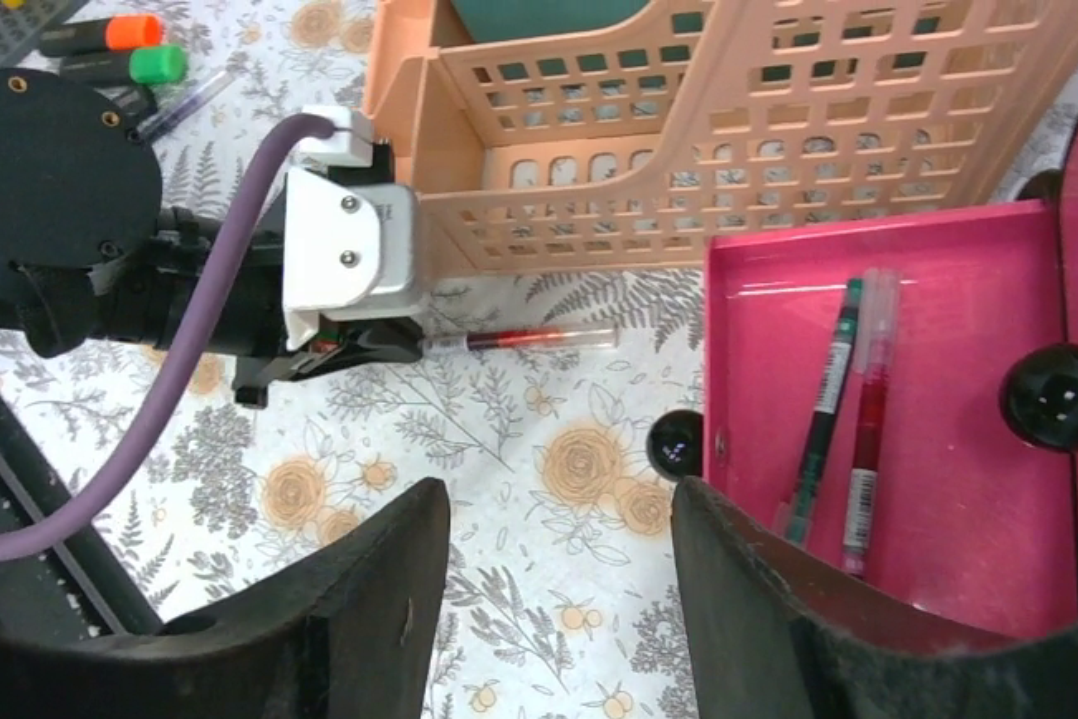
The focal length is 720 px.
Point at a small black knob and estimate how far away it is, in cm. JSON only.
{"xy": [1065, 390], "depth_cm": 19.1}
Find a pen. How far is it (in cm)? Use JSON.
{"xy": [847, 327], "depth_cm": 29.2}
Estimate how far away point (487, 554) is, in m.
0.382
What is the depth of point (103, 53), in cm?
52.1
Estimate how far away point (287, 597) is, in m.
0.084
